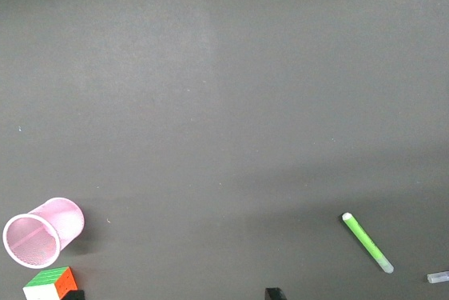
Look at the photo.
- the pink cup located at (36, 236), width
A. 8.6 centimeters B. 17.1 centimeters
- A
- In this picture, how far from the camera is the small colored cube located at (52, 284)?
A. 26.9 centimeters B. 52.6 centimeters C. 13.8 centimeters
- B
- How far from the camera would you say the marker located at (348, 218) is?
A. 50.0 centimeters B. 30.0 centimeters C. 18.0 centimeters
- A
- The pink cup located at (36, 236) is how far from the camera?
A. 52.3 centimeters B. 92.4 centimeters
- A
